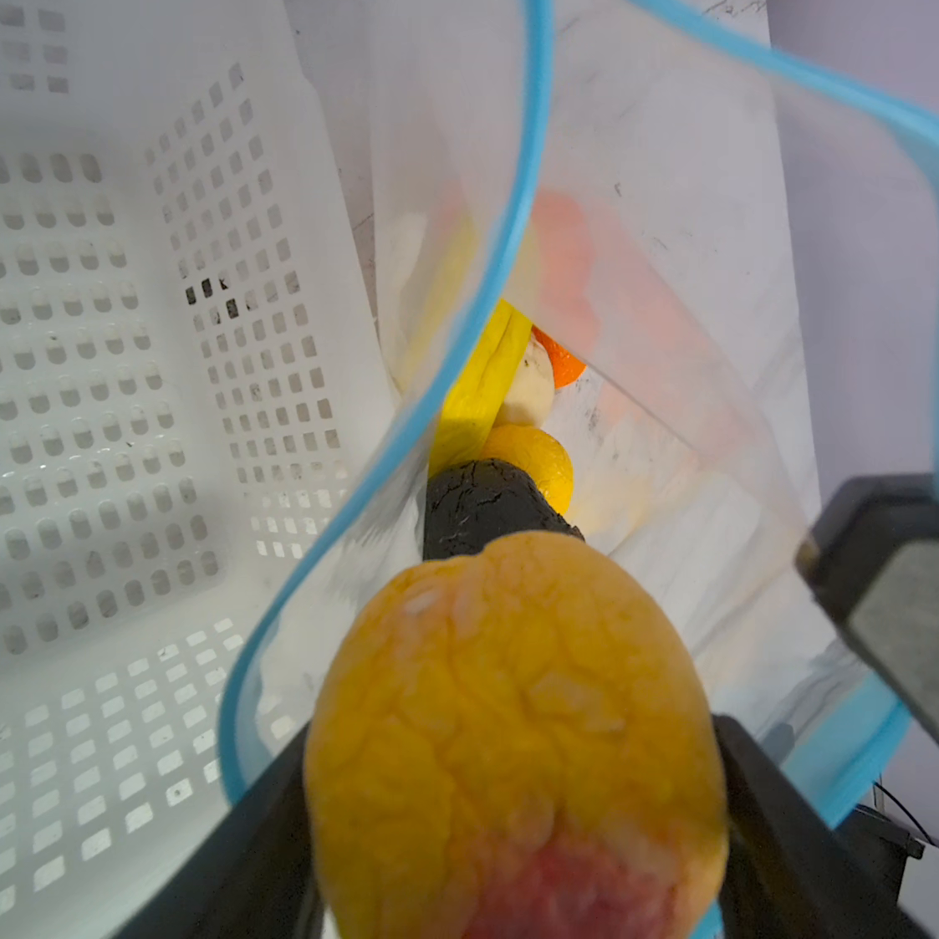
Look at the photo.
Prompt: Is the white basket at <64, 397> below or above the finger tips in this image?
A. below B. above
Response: B.

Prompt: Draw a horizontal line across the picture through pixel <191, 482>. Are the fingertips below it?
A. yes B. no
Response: A.

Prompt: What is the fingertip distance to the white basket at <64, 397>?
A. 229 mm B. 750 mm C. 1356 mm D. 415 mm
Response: A.

